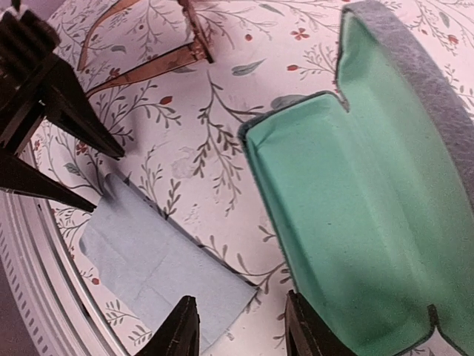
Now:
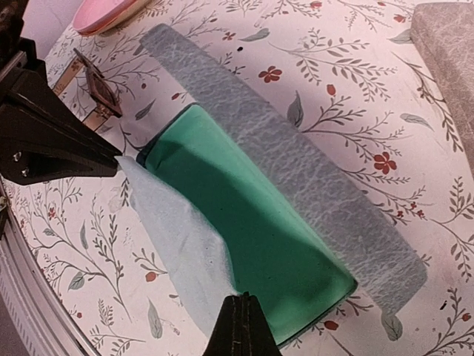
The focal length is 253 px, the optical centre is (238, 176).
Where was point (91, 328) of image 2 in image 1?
[109, 301]
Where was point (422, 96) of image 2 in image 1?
out of view
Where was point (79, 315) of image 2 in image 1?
[95, 281]
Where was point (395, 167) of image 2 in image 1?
out of view
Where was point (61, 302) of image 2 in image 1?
[72, 257]
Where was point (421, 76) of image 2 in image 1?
out of view
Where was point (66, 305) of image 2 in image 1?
[78, 264]
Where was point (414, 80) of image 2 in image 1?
out of view
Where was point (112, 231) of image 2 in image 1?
[172, 200]
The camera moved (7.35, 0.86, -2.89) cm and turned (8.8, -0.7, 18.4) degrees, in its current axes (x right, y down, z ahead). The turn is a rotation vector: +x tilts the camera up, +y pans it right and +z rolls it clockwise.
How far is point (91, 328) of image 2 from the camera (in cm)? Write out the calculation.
Same point in image 1: (109, 301)
Lens distortion: too large to triangulate
Depth ≈ 17.2 cm
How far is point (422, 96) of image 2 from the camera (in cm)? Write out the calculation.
Same point in image 1: out of view, so can't triangulate
Depth ≈ 13.5 cm
